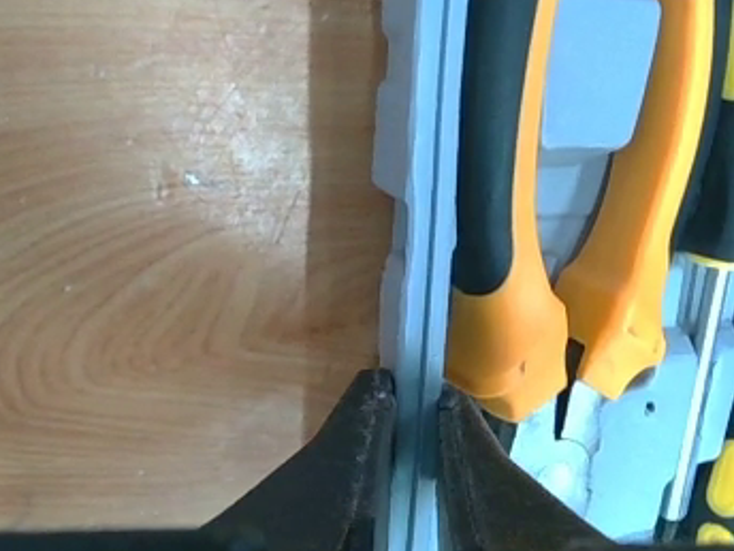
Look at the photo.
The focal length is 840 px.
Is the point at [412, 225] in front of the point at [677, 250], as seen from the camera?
yep
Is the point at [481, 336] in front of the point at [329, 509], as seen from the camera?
nope
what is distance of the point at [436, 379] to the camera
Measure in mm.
142 mm
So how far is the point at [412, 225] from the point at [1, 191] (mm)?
62 mm
